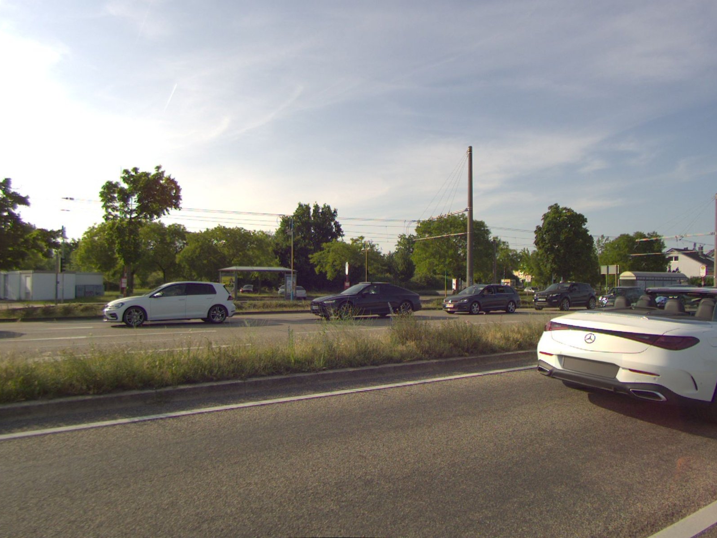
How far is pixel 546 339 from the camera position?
14.0ft

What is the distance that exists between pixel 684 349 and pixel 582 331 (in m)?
1.04

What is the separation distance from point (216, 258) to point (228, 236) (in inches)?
95.0

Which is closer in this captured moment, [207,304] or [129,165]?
[207,304]

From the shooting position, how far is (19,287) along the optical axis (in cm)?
4130

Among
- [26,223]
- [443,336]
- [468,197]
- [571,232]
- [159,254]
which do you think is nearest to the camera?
[443,336]

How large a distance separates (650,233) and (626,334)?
2777 inches

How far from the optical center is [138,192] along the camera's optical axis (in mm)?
19016

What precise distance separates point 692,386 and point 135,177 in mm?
20203

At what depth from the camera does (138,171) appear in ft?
62.2

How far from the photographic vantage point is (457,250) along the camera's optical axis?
2097 inches

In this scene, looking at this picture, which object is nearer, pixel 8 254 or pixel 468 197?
pixel 8 254

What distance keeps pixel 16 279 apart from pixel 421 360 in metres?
48.9

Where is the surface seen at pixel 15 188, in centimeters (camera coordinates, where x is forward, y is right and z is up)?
(2061, -1653, 372)

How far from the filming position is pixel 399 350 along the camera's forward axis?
7038mm

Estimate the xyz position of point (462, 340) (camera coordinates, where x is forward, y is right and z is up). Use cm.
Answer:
(762, 177, -118)

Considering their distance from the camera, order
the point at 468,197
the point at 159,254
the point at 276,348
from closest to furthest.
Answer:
the point at 276,348
the point at 468,197
the point at 159,254

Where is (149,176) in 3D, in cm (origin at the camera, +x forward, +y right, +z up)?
(1935, -934, 396)

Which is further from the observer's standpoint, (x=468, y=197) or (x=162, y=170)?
(x=468, y=197)

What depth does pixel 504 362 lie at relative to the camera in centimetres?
448

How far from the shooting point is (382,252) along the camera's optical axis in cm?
5286

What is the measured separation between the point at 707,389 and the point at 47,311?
21843 millimetres

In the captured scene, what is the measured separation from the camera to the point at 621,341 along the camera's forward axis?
410 centimetres
